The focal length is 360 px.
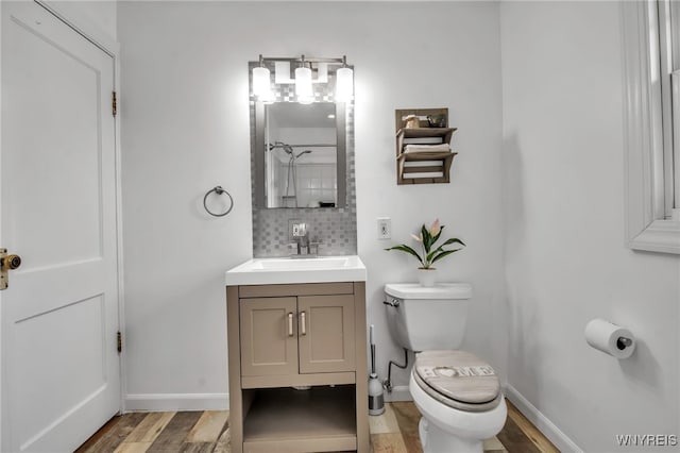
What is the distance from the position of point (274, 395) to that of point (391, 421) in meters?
0.65

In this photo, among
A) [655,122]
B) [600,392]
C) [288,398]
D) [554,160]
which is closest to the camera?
[655,122]

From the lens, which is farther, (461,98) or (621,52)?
(461,98)

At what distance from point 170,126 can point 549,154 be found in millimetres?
2037

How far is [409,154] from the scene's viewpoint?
6.53ft

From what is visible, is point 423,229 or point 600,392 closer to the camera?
point 600,392

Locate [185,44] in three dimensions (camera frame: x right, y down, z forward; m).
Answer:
(-0.90, -1.07, 2.09)

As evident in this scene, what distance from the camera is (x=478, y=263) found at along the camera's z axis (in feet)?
7.04

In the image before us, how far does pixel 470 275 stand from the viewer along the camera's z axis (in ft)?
7.03

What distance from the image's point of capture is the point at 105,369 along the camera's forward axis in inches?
75.9

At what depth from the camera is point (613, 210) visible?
4.33 feet

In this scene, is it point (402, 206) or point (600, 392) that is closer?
point (600, 392)

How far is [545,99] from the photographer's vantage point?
1715mm

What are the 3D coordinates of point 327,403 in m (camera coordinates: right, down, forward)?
(-0.06, 0.94, 1.89)

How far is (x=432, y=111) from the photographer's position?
2123 mm

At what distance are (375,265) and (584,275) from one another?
1035 mm

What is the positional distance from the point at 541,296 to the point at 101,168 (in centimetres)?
237

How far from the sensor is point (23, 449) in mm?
1428

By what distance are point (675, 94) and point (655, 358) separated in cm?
84

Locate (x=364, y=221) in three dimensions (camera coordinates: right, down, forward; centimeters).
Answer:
(15, -3, 213)

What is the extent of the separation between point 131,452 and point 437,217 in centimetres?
197

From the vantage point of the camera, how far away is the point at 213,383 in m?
2.09

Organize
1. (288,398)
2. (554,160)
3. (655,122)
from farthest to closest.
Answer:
1. (288,398)
2. (554,160)
3. (655,122)
